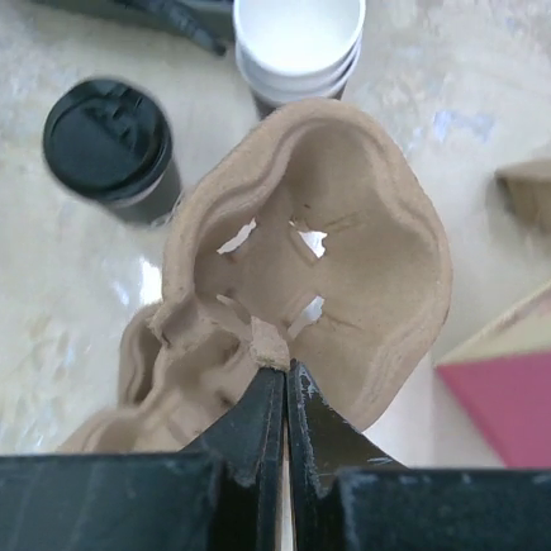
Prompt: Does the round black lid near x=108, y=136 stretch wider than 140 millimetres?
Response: No.

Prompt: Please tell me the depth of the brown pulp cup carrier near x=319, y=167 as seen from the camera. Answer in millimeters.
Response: 178

